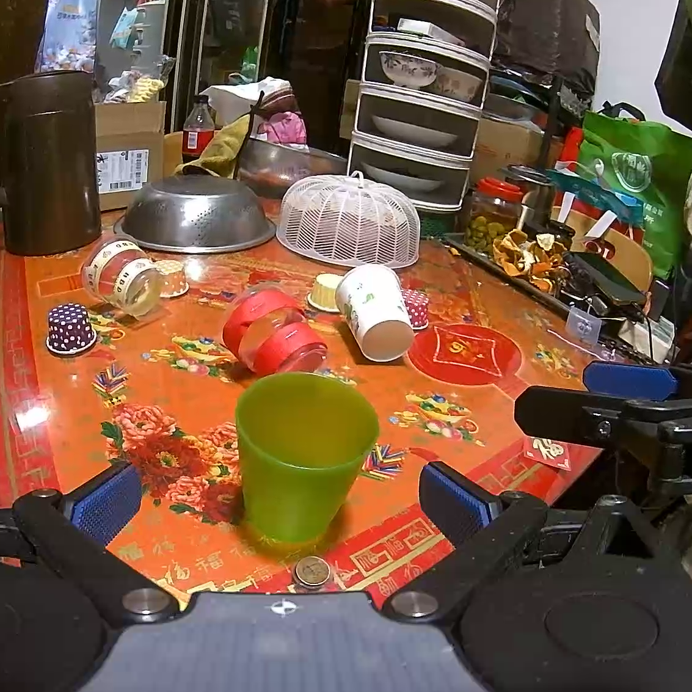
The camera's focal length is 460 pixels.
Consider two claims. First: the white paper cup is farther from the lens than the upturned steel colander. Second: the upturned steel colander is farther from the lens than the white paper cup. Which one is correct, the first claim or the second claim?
the second claim

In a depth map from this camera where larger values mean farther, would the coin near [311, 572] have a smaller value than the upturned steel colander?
yes

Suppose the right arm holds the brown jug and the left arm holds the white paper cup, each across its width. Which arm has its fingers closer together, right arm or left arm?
left arm

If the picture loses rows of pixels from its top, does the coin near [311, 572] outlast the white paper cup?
yes

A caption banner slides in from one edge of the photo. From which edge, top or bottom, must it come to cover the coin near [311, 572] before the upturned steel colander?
bottom

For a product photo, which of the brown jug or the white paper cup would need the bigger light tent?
the brown jug

